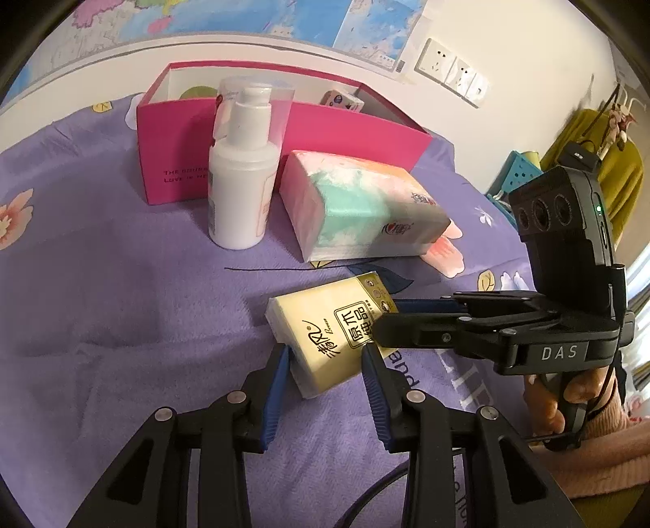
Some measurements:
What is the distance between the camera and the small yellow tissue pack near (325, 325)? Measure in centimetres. That's 12.7 cm.
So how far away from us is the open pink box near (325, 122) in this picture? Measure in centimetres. 17.4 cm.
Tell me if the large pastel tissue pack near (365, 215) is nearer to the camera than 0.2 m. yep
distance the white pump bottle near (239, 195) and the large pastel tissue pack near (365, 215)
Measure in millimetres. My estimate is 81 mm.
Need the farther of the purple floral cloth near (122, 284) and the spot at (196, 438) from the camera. The purple floral cloth near (122, 284), I'd say.
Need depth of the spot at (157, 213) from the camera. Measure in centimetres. It's 16.9 cm away.
